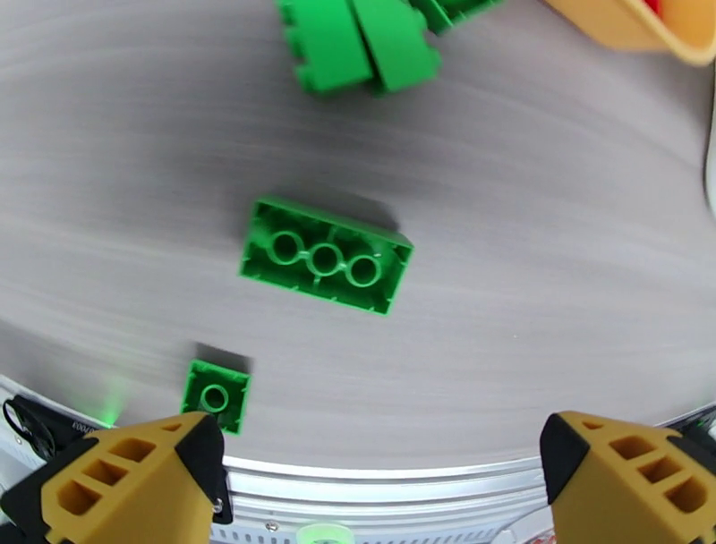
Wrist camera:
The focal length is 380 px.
[request] Approaching the small green brick seen at (216, 395) to sweep it over to the longer green brick seen at (327, 266): come at it from the left or right, in camera terms?
[reply] Left
[request] If I tell someone standing where the camera is to look right of the small green brick seen at (216, 395) to find the longer green brick seen at (327, 266), is that correct advice?
[reply] Yes
[request] Sliding a ruler held flat across the picture from its bottom edge upward, which of the longer green brick seen at (327, 266) or the small green brick seen at (216, 395) does the ruler reach first?
[reply] The small green brick
